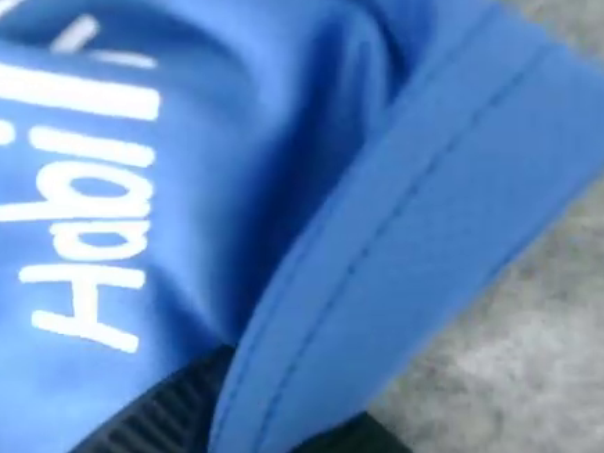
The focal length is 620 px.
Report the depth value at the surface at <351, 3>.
roughly 8.4 centimeters
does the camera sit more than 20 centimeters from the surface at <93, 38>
no
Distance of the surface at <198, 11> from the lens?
roughly 8.2 centimeters
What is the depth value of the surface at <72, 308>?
roughly 11.2 centimeters
